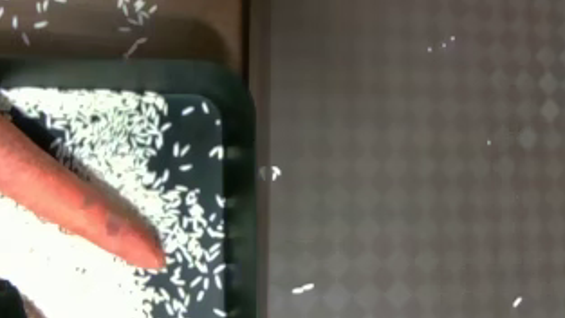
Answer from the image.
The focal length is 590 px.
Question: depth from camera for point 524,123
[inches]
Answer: Along the camera's viewing axis, point 524,123 is 13.9 inches out.

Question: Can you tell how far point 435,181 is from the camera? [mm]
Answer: The camera is separated from point 435,181 by 337 millimeters.

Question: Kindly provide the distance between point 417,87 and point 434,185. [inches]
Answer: Straight-line distance, point 417,87 to point 434,185: 2.3 inches.

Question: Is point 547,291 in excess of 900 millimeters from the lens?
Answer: No.

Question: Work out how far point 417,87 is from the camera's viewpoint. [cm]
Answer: Point 417,87 sits 34.0 centimeters from the camera.

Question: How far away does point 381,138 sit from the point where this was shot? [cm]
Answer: From the viewpoint of this photo, point 381,138 is 33.2 centimeters away.

